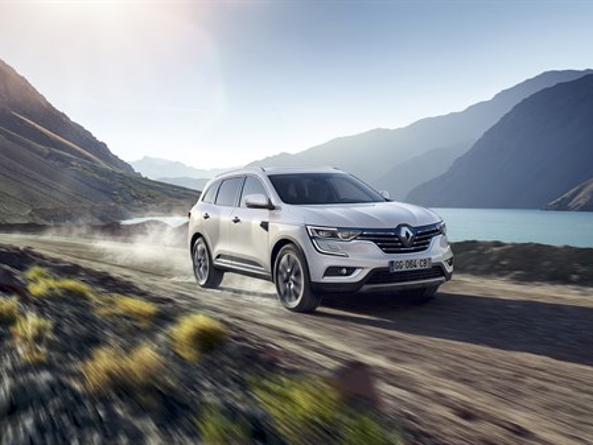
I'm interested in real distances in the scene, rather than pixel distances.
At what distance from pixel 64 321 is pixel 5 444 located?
8.45 feet

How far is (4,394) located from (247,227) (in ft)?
18.8

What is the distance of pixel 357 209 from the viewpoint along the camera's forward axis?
24.7 ft

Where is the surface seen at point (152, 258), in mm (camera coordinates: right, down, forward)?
(-3973, 985, 16498)

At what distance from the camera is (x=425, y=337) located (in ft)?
20.4

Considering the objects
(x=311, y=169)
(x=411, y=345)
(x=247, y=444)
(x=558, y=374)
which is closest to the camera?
(x=247, y=444)

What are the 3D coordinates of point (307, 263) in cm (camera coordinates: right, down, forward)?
(13, 50, 730)

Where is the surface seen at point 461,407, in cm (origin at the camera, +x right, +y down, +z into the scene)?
(106, 119, 383)

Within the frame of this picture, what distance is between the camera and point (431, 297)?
856cm

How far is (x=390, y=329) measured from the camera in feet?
21.7

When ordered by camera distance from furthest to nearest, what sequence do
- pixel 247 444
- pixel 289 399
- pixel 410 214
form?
pixel 410 214 > pixel 289 399 > pixel 247 444

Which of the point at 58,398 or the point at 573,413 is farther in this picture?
the point at 573,413

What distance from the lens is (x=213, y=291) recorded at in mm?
9676

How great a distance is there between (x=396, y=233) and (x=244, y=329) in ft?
7.55

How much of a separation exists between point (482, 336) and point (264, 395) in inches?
145

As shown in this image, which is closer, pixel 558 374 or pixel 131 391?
pixel 131 391

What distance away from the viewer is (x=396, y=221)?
23.7 ft

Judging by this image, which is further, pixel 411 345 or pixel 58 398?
pixel 411 345

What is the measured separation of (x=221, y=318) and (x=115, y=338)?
191cm

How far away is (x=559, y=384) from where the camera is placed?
458cm

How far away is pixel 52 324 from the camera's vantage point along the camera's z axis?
4.67m

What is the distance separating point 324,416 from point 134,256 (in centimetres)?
1498

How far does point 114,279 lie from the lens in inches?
400
